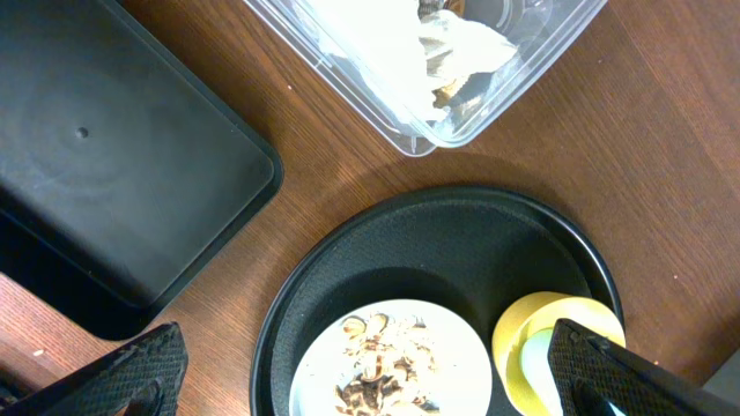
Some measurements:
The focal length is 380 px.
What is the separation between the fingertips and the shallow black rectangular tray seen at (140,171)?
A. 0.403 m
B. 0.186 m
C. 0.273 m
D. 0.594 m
C. 0.273 m
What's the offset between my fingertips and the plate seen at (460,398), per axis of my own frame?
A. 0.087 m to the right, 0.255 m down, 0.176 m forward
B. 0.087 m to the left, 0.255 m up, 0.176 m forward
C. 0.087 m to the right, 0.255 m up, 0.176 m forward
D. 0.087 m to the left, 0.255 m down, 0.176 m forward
A. 0.087 m to the right, 0.255 m down, 0.176 m forward
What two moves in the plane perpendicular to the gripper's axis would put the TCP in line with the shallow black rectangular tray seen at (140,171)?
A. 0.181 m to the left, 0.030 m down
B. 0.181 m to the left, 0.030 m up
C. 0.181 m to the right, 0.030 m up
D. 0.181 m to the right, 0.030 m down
A. 0.181 m to the left, 0.030 m down
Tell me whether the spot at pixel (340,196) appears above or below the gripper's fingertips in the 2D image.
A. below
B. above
B. above
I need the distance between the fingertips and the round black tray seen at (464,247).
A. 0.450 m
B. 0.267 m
B. 0.267 m
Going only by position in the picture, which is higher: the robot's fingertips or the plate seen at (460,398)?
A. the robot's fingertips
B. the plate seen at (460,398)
A. the robot's fingertips
